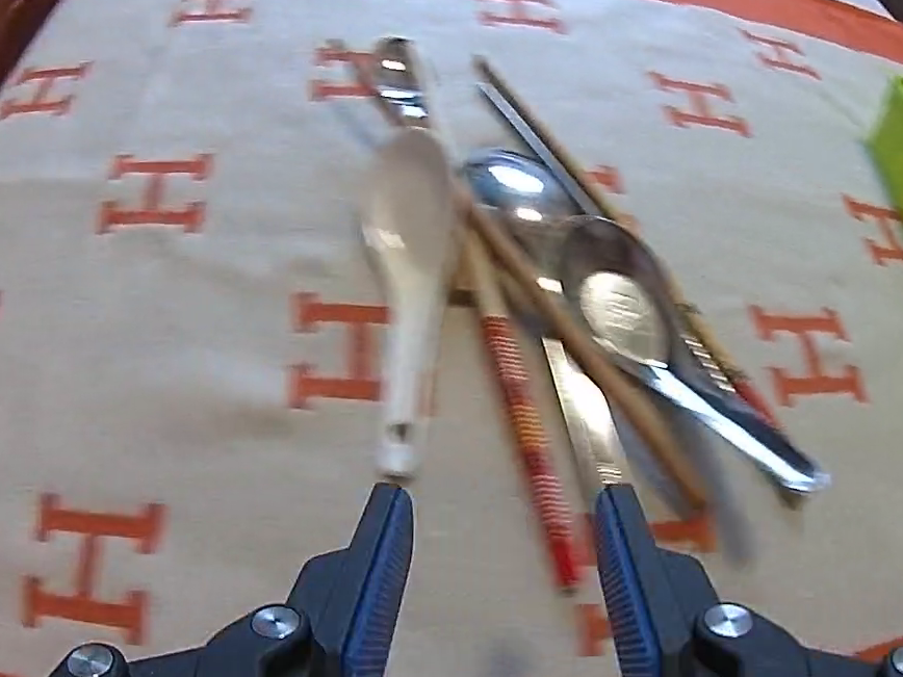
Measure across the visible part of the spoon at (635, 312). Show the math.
True size ≈ 10.8 cm
Opposite edges: (568, 227), (756, 464)
Apparent size = √((756 − 568)² + (464 − 227)²) = 303 px
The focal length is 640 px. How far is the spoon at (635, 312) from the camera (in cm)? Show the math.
Distance from the camera = focal length × true size / apparent size = 640 × 10.8 / 303 = 22.8 cm
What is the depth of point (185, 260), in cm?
21.3
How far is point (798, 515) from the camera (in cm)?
20.0
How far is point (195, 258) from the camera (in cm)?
21.4
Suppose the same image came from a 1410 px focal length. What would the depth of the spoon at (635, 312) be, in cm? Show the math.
Distance from the camera = focal length × true size / apparent size = 1410 × 10.8 / 303 = 50.3 cm
